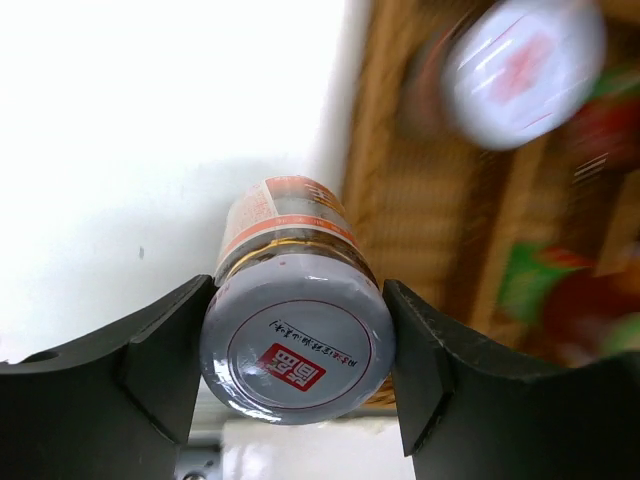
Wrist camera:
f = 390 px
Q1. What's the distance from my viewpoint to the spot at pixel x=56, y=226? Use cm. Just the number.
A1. 25.7

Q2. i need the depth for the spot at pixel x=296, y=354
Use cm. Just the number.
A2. 11.2

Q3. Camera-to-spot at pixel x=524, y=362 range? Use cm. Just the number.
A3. 7.0

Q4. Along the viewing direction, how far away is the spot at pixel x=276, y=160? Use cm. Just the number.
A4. 26.3

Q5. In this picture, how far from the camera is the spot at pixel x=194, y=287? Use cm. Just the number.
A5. 13.1

